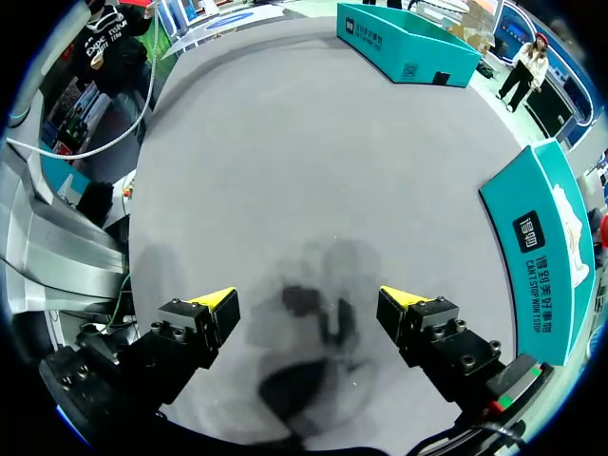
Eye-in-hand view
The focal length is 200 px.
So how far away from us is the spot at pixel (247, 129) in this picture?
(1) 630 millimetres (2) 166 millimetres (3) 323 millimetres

3

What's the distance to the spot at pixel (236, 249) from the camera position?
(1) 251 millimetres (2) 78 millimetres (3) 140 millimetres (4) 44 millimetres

1

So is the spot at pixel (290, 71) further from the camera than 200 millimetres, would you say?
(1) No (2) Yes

2

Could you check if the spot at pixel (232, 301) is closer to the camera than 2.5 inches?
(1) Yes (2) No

2

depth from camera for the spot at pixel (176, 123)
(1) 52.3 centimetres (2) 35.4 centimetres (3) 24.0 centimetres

2

